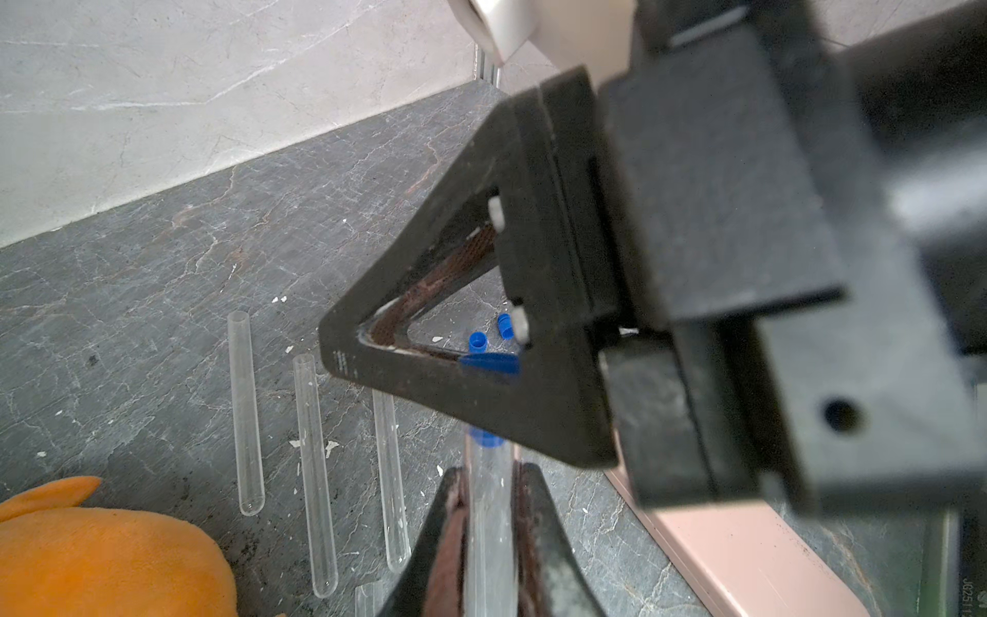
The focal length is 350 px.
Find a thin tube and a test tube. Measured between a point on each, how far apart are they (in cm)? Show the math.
Thin tube: pixel (385, 455), depth ≈ 24.8 cm
Test tube: pixel (238, 320), depth ≈ 29.4 cm
Offset across the image ≈ 16.5 cm
Depth offset = 29.4 - 24.8 = 4.6 cm
Straight-line distance = sqrt(offset across the image^2 + depth offset^2) = sqrt(16.5^2 + 4.6^2) = 17.1 cm
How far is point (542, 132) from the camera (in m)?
0.067
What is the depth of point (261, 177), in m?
0.417
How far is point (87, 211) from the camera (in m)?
0.358
